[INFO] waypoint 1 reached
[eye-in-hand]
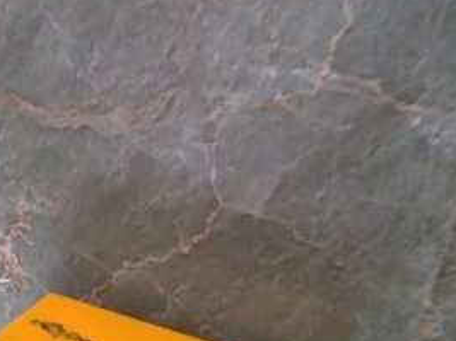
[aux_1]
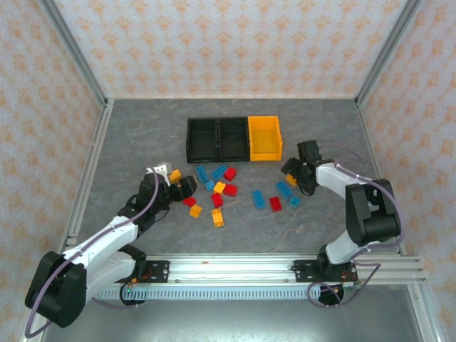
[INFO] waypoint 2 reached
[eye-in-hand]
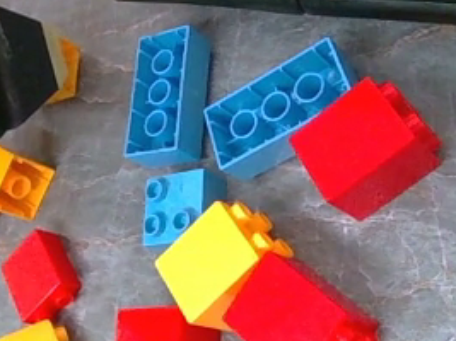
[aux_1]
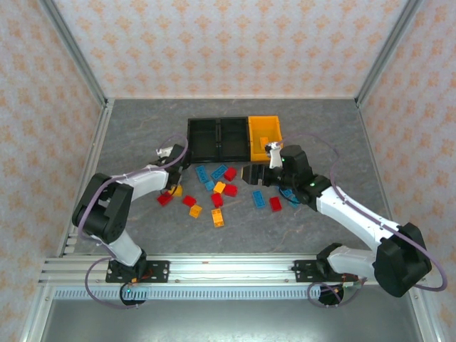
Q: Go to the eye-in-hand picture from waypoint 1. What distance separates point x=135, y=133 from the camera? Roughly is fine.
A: About 10 centimetres.
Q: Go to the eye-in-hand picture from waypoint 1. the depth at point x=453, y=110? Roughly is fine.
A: About 9 centimetres.
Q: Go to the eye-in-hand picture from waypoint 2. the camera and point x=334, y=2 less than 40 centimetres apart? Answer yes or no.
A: Yes.
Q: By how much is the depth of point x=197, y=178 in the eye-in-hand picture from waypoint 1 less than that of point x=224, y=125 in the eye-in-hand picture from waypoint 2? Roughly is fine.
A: 19 centimetres.
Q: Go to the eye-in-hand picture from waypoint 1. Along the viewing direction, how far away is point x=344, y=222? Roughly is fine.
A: About 10 centimetres.
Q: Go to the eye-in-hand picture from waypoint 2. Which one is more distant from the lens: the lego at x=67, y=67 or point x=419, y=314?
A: The lego at x=67, y=67.
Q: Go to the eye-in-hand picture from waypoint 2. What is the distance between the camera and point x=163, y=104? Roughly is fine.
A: About 31 centimetres.
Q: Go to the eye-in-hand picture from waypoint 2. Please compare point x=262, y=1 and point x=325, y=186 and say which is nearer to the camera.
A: Point x=325, y=186.
